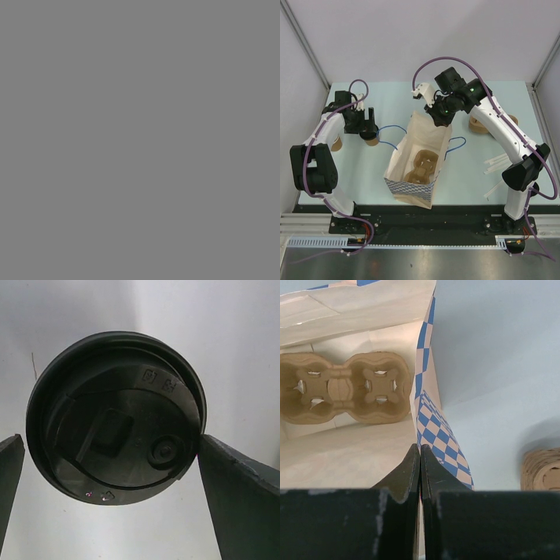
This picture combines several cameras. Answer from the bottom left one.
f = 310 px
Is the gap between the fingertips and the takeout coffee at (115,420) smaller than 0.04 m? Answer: Yes
